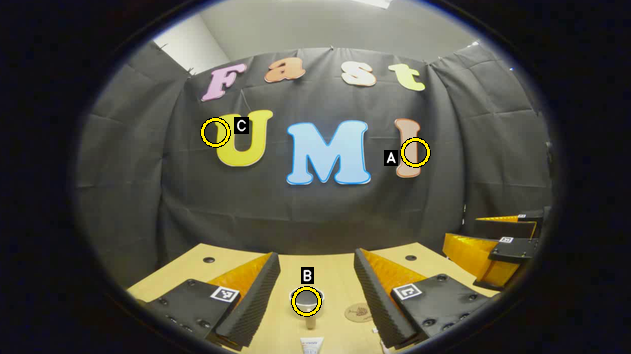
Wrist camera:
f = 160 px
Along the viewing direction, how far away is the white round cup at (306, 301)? 11.7 in.
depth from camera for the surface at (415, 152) 26.3 in.
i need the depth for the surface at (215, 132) 26.8 in.
